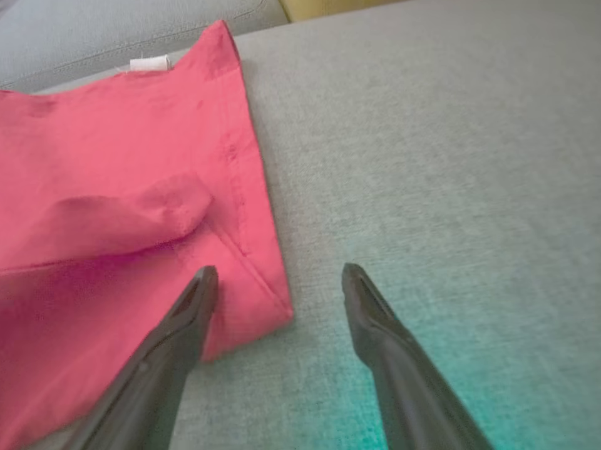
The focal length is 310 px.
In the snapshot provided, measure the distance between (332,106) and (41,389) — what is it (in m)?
0.184

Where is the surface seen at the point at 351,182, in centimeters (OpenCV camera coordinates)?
(2.3, -1.9, 14.3)

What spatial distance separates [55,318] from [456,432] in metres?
0.120

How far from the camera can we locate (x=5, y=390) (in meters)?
0.088

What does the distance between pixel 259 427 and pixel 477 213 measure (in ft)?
0.372

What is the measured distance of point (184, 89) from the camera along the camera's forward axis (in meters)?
0.200

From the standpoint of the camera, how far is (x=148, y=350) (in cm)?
7.0

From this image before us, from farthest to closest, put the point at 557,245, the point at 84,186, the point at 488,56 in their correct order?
the point at 488,56 → the point at 84,186 → the point at 557,245

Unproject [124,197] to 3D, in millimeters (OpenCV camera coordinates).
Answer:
(-70, -11, 118)

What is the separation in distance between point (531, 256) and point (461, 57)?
0.487 feet

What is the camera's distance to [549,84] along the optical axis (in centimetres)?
18.1

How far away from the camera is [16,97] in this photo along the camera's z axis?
20.5 cm

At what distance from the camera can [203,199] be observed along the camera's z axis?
0.127 meters

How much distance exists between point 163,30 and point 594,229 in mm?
503

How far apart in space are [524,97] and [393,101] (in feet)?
0.221

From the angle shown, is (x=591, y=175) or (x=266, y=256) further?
(x=591, y=175)

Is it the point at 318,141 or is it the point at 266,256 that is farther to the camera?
the point at 318,141

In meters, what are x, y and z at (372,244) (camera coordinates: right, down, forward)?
(0.028, 0.008, 0.123)

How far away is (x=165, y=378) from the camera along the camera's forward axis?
6.6 cm

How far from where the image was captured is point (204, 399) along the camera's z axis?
9.3 centimetres

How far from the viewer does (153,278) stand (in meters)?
0.112

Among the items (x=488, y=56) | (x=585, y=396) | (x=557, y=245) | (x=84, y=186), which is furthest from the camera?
(x=488, y=56)

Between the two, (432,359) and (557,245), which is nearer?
(432,359)
